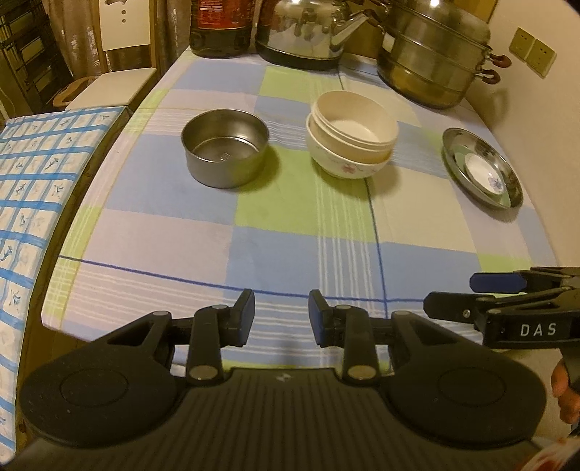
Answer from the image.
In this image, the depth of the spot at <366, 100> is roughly 340 mm.
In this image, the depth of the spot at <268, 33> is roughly 498 mm.
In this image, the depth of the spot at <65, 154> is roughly 670 mm.
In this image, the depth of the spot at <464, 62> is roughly 413 mm.
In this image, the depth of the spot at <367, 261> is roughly 305 mm.
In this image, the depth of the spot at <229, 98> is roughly 444 mm.
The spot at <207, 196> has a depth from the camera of 321 mm.
